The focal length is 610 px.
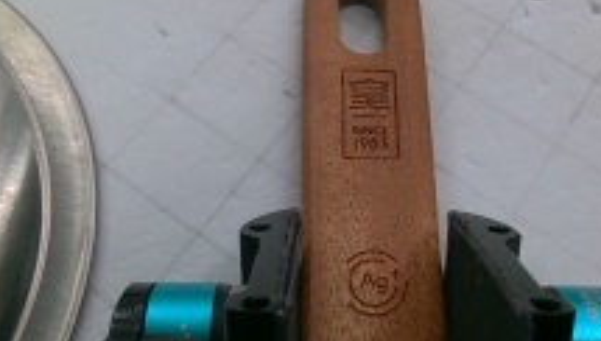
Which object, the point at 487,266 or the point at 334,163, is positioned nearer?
the point at 487,266

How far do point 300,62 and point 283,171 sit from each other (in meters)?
0.026

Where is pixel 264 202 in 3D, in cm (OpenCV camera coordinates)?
(-0.7, 0.6, 11.5)

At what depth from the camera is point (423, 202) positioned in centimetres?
9.4

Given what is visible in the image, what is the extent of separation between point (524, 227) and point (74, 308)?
8.3 centimetres

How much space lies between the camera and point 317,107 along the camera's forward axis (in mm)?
103

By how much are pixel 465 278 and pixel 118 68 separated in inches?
3.30

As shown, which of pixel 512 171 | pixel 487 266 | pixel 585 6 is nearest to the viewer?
pixel 487 266

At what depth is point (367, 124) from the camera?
100 mm

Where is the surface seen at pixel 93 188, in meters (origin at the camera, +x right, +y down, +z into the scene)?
(-0.039, 0.004, 0.114)

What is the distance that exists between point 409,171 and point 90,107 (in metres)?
0.067

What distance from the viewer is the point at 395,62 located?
10.7cm

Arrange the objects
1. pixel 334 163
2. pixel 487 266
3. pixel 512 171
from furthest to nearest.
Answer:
1. pixel 512 171
2. pixel 334 163
3. pixel 487 266

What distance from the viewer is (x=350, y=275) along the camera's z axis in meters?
0.089

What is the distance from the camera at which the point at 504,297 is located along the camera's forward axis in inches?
2.73

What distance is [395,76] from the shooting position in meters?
0.105

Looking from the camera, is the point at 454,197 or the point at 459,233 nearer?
the point at 459,233

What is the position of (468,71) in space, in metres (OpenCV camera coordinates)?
(0.035, -0.021, 0.130)

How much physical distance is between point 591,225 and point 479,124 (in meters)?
0.029

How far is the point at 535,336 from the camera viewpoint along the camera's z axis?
0.065 metres

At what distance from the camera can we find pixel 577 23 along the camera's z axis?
136 millimetres

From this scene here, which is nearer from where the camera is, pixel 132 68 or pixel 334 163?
pixel 334 163

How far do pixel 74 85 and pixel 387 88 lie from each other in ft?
0.215
